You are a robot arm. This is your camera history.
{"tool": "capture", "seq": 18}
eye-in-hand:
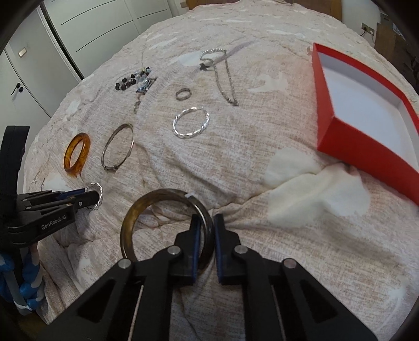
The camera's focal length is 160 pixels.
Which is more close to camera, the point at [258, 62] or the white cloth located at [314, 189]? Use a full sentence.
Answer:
Between the point at [258, 62] and the white cloth located at [314, 189], the one more in the foreground is the white cloth located at [314, 189].
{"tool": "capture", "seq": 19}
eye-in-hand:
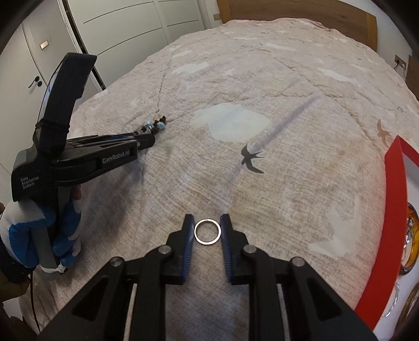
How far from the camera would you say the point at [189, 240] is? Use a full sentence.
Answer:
The camera is separated from the point at [189, 240] by 0.093 metres.
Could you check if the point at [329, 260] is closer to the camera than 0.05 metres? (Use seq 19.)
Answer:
No
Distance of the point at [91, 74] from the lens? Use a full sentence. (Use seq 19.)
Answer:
The point at [91, 74] sits 0.643 metres from the camera.
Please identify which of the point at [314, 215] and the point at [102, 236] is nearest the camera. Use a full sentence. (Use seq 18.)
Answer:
For the point at [314, 215] versus the point at [102, 236], closer to the camera is the point at [314, 215].
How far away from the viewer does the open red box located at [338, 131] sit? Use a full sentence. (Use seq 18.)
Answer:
The distance between the camera and the open red box located at [338, 131] comes out to 0.078 metres.
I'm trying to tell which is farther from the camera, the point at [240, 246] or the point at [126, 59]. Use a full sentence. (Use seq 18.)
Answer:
Comparing how far the point at [240, 246] and the point at [126, 59] are from the camera, the farther is the point at [126, 59].
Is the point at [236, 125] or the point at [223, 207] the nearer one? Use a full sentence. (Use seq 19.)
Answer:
Of the point at [236, 125] and the point at [223, 207], the camera is closer to the point at [223, 207].
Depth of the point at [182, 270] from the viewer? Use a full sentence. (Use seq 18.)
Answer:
By my estimate, the point at [182, 270] is 0.067 metres from the camera.
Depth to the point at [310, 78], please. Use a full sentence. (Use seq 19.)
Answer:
The distance between the lens and the point at [310, 78] is 0.220 metres.
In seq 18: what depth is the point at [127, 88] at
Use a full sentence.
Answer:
The depth at the point at [127, 88] is 0.226 metres.
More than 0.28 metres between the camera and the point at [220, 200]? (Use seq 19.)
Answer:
No
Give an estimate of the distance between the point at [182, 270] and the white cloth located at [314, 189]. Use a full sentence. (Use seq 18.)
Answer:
The segment joining the point at [182, 270] and the white cloth located at [314, 189] has a length of 0.092 metres.
